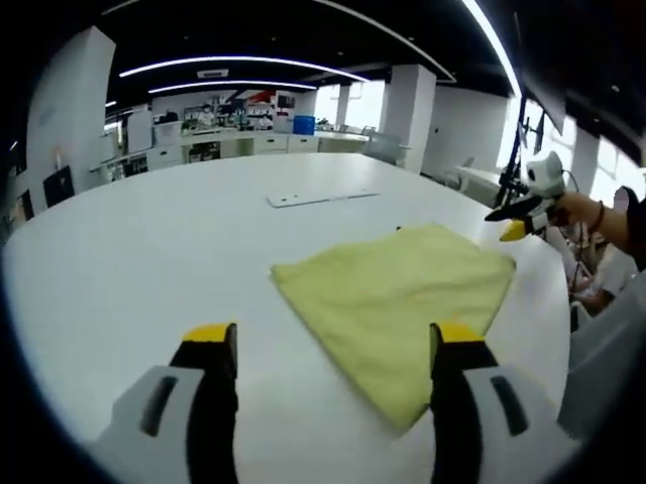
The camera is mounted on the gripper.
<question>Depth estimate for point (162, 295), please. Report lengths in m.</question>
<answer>0.184 m.</answer>
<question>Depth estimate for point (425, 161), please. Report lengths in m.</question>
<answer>4.515 m.</answer>
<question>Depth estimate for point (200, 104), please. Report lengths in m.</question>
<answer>4.340 m.</answer>
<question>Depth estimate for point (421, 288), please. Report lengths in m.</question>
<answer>0.246 m.</answer>
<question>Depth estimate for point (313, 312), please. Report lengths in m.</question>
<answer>0.206 m.</answer>
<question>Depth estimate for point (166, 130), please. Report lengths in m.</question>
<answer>1.402 m.</answer>
